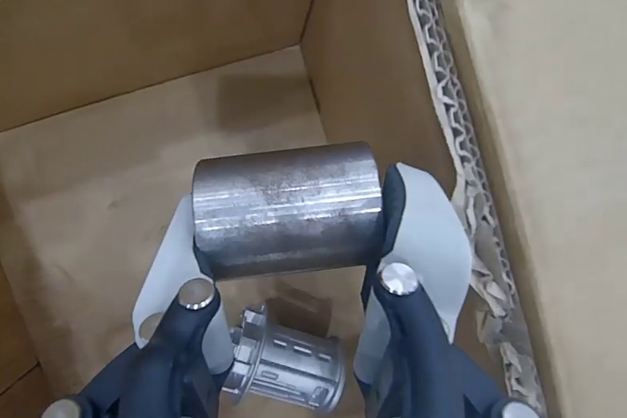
the grey metal cylinder at (285, 209) grasp width: 3.4 centimetres.
viewer distance to the grey metal cylinder at (285, 209): 10.3 centimetres.
object length the grey metal cylinder at (285, 209): 5.0 centimetres.
dist the short metal cylinder at (289, 365) to the grey metal cylinder at (285, 209): 15.1 centimetres.
